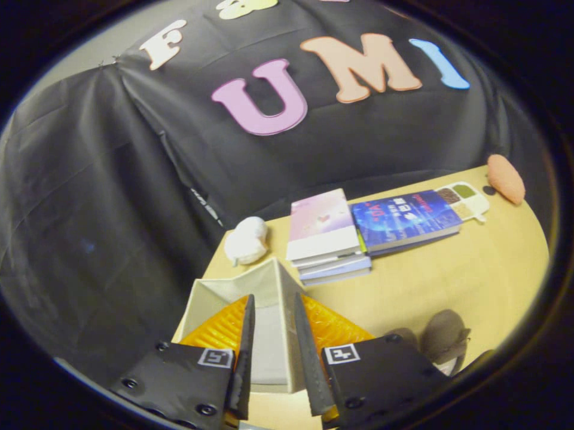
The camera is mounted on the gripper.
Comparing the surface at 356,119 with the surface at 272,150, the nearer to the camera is the surface at 356,119.
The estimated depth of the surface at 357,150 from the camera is 0.68 metres.
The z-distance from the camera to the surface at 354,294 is 0.37 metres.
